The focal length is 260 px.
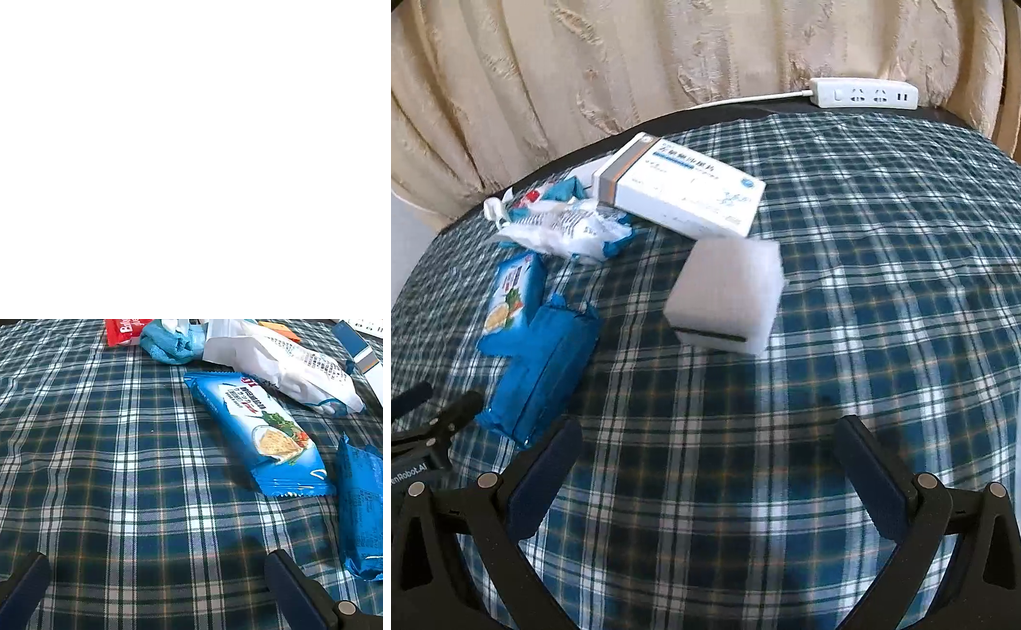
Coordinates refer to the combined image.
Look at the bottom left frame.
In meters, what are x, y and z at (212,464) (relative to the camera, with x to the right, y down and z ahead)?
(0.012, -0.006, 0.148)

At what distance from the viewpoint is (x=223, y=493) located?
0.137 metres

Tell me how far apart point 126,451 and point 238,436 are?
0.065 metres

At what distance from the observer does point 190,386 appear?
16.7 cm

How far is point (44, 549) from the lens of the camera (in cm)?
10.8

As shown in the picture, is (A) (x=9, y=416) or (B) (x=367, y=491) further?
(A) (x=9, y=416)

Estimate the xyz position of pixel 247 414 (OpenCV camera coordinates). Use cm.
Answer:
(3.3, -3.5, 14.7)

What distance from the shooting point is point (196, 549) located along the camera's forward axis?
0.388ft

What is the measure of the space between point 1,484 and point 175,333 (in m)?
0.156

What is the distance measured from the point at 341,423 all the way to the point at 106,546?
198 millimetres

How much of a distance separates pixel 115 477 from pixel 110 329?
170mm

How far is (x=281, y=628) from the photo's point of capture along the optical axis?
97 mm

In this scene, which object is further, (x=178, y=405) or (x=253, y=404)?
(x=178, y=405)

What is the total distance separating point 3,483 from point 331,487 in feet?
0.642

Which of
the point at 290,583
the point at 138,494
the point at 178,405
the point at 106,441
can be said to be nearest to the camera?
the point at 290,583

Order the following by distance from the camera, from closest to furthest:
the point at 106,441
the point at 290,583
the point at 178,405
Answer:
the point at 290,583 → the point at 106,441 → the point at 178,405

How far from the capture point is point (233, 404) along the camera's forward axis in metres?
0.151

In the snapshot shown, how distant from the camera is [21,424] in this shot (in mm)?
157

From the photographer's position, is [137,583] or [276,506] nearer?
[137,583]

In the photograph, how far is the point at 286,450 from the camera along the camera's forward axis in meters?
0.133

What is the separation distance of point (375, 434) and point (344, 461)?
0.319 ft

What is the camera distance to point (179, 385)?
0.194 meters

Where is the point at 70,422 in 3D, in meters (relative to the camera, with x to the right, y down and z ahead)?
(-0.081, -0.036, 0.160)
